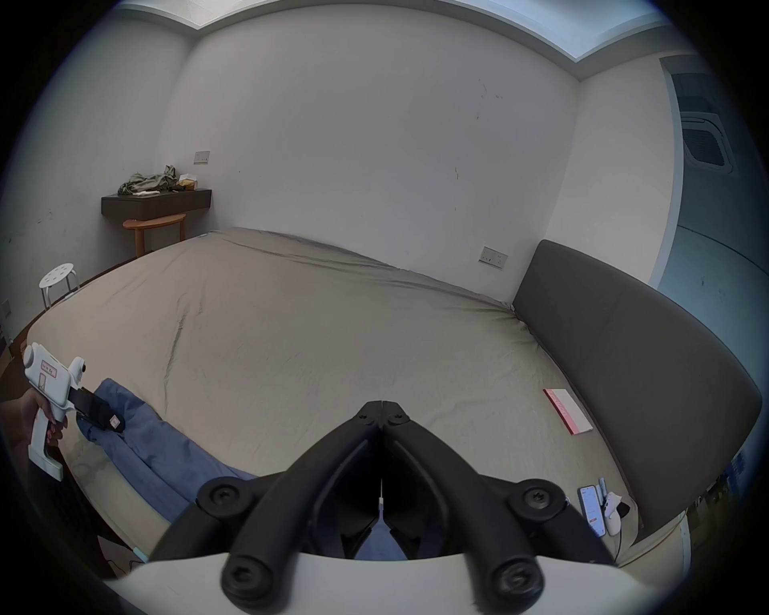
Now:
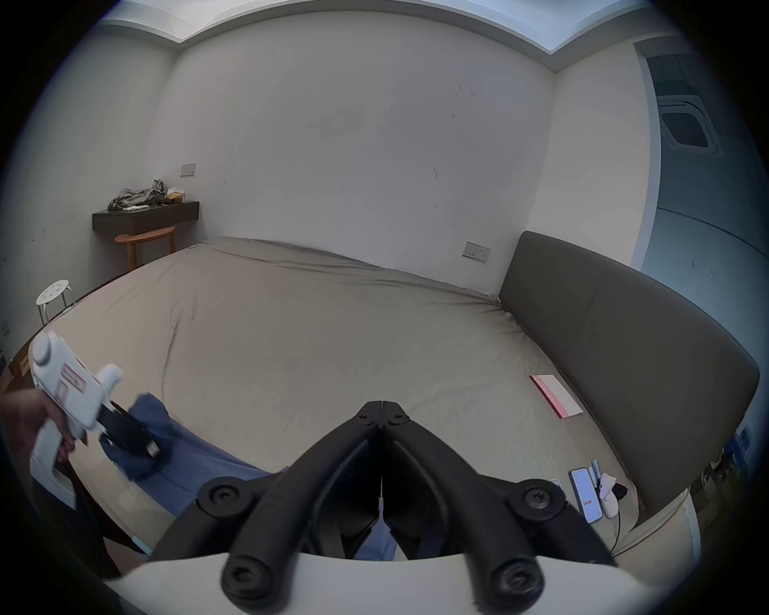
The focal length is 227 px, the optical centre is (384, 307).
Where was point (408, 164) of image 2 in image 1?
[429, 163]
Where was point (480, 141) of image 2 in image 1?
[504, 146]
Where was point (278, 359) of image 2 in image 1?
[291, 362]
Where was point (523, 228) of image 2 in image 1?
[541, 236]
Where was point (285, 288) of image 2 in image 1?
[299, 284]
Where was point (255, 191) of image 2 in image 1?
[270, 182]
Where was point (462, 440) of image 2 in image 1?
[479, 456]
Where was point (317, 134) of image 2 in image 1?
[337, 127]
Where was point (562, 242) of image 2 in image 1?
[581, 254]
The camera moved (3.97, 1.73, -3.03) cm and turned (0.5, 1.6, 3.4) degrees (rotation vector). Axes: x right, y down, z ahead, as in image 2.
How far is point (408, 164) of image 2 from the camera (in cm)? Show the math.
Match in image 1: (429, 163)
Lens distortion: too large to triangulate
Estimated depth ≈ 113.9 cm
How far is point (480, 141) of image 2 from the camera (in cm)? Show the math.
Match in image 1: (504, 146)
Lens distortion: too large to triangulate
Estimated depth ≈ 104.6 cm
